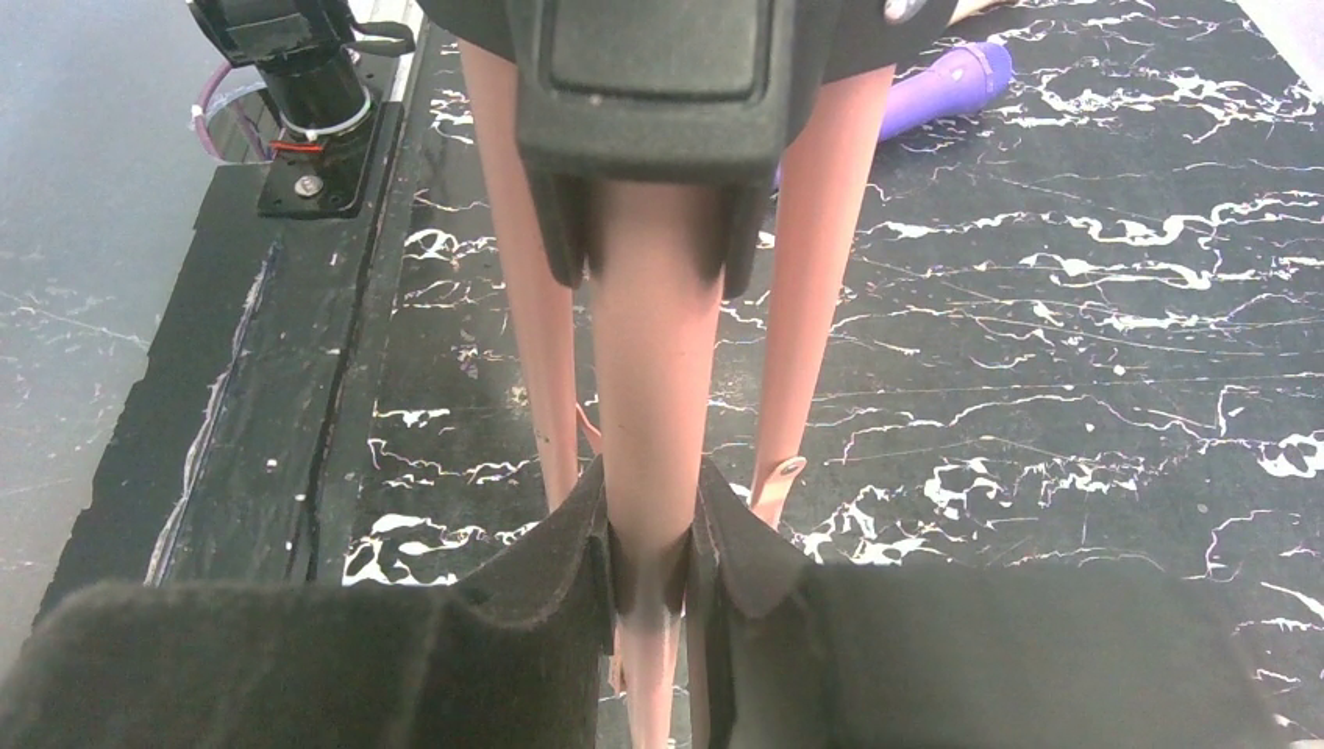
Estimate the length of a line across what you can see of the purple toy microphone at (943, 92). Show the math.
True span ≈ 3.9 cm
Opposite edges: (933, 63), (951, 115)
Apparent span = √((951 − 933)² + (115 − 63)²) = 55 px
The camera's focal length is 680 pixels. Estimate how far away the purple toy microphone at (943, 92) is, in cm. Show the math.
Distance from the camera = focal length × true span ÷ apparent span = 680 × 3.9 ÷ 55 = 48.2 cm
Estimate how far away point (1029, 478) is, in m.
0.370
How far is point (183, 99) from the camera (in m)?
0.539
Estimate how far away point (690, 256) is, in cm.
7.1
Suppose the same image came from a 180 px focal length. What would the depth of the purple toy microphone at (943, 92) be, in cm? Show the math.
Distance from the camera = focal length × true span ÷ apparent span = 180 × 3.9 ÷ 55 = 12.8 cm
